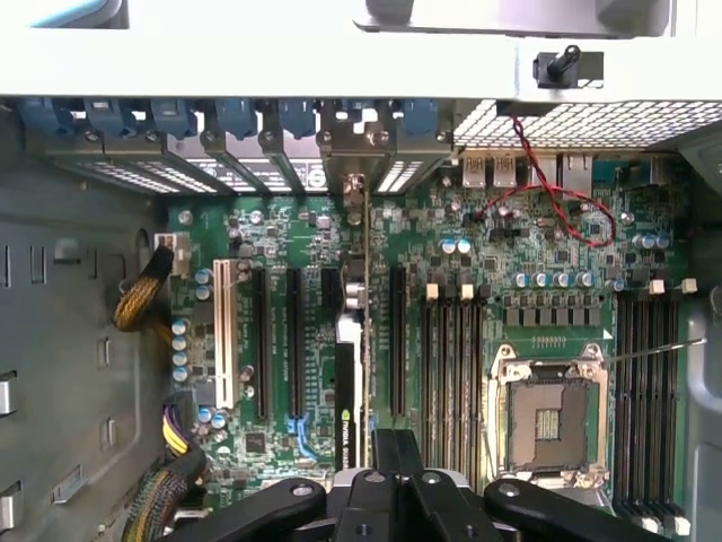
1. In three-dimensional space, how far apart are the CPU socket @ (547, 418) and the gpu @ (350, 384)?
149 mm.
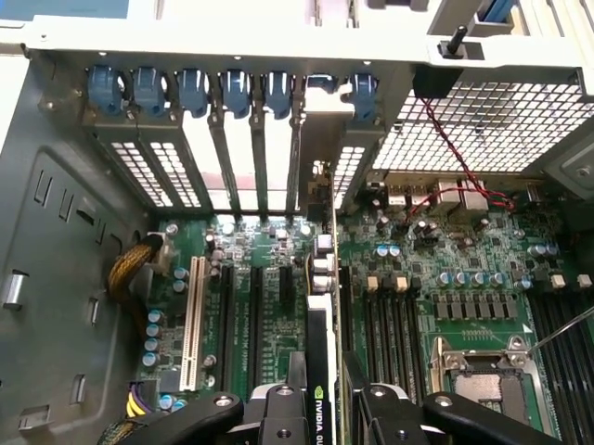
2. In three-dimensional space, how far apart are the green motherboard @ (445, 279) and the CPU socket @ (483, 372)?
66 mm.
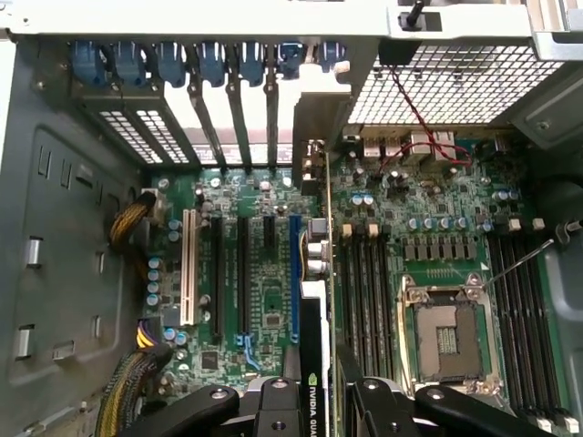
3. In three-dimensional space, how far apart are point (21, 225) and the gpu @ (314, 350)?
134 mm.
